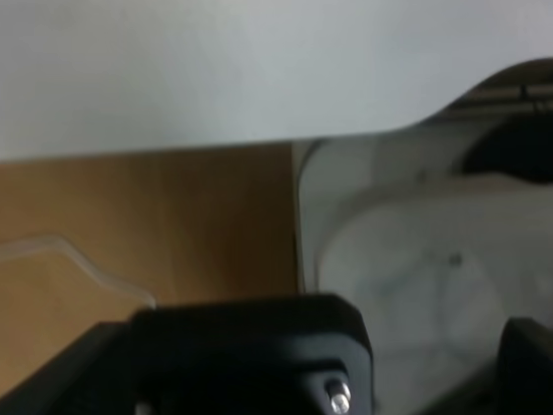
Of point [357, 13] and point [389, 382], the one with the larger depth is point [389, 382].
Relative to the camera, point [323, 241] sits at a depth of 504 mm.
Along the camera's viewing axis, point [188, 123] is 242 mm out.
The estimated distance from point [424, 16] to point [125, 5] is 110 mm.
